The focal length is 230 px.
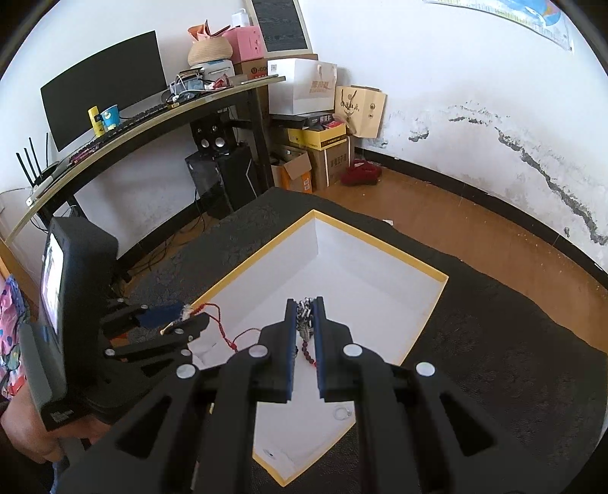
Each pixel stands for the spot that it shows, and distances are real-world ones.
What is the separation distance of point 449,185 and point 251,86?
1326 mm

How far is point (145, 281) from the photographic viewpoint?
465 millimetres

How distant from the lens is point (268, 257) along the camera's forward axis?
0.357 metres

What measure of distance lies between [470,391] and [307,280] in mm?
346

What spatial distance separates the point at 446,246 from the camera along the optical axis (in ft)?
3.394

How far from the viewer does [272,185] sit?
3.566 ft

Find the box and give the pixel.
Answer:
(426, 312)

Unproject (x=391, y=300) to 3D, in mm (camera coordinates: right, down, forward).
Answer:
(144, 86, 365)

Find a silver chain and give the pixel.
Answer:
[304, 317]

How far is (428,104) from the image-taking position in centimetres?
107.6

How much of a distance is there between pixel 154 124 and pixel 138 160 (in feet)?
2.041

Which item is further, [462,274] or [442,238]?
[442,238]

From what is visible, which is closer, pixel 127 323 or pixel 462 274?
pixel 127 323

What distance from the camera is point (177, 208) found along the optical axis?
1271 millimetres

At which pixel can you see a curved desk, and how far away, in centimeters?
(154,121), 51.3 centimeters

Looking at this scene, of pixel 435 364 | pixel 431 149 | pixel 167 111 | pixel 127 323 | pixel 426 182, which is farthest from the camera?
pixel 426 182

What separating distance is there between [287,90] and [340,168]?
62.3 cm

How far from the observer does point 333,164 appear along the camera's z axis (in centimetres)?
139.3

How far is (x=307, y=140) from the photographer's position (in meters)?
1.245

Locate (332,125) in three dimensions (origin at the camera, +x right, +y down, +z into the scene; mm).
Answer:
(155, -709, 1202)
